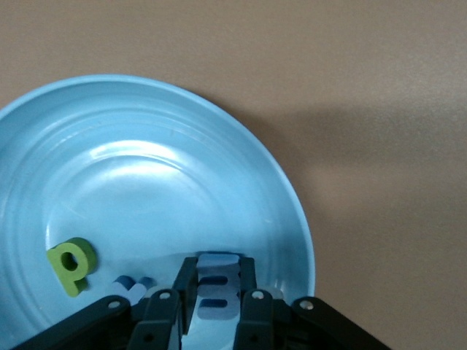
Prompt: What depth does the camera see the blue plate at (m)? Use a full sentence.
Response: Relative to the camera, the blue plate sits at a depth of 0.160 m.

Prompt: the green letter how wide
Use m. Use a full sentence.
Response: The width across the green letter works out to 0.024 m.

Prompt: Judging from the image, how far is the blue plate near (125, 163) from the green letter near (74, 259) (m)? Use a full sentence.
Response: The distance from the blue plate near (125, 163) to the green letter near (74, 259) is 0.069 m.

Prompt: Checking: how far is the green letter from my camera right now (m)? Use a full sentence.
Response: Seen from the camera, the green letter lies at a depth of 0.170 m.

